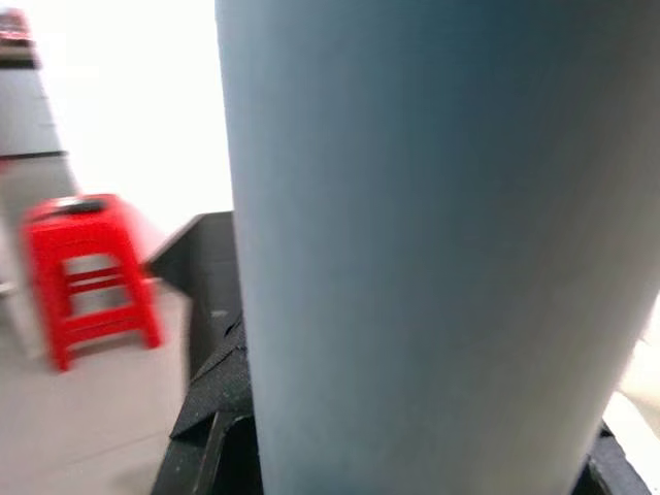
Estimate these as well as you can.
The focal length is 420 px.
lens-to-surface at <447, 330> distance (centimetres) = 4.6
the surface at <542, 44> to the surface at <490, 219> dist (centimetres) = 1.6
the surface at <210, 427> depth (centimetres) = 6.2
